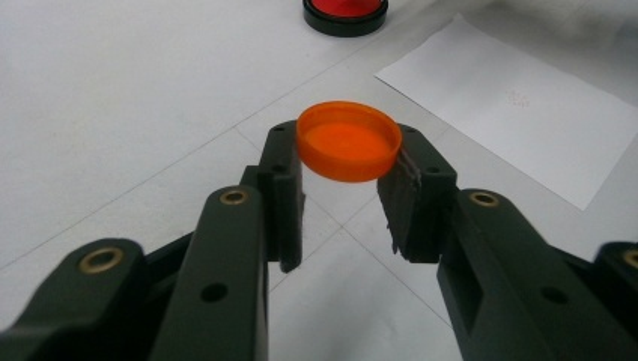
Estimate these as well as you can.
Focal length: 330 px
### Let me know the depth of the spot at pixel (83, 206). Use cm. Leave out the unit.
16.7

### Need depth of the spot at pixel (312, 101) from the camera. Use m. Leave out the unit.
0.214

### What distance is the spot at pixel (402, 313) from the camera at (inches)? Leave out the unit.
5.6

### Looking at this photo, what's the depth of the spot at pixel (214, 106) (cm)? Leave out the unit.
21.0

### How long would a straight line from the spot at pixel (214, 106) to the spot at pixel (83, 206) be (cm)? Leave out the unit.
9.2

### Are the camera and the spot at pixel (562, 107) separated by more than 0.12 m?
yes

